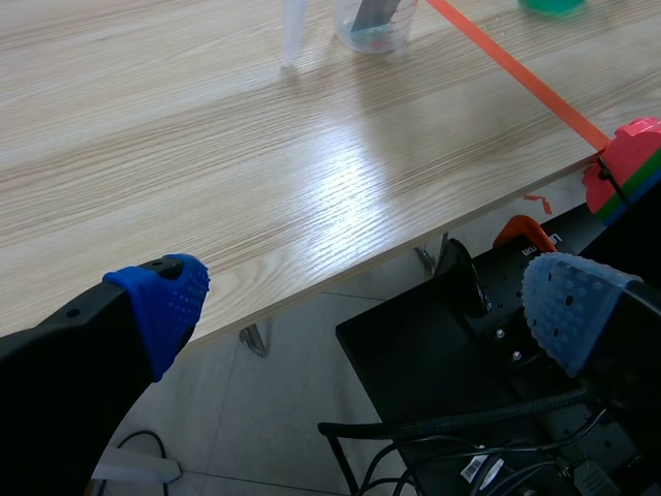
[request] Camera-to-surface at column 121, row 278 range?
[reply] 8.6 centimetres
[request] Farther one, the surface at column 87, row 30 or the surface at column 185, row 349?
[reply] the surface at column 87, row 30
[request] Say the depth of the surface at column 156, row 364.
[reply] 9.4 centimetres
[request] Which is the far one, the surface at column 333, row 189 or the surface at column 406, row 344?
[reply] the surface at column 406, row 344
[request] What's the distance between the surface at column 156, row 364 and the surface at column 333, row 189?
[reply] 23.6 centimetres
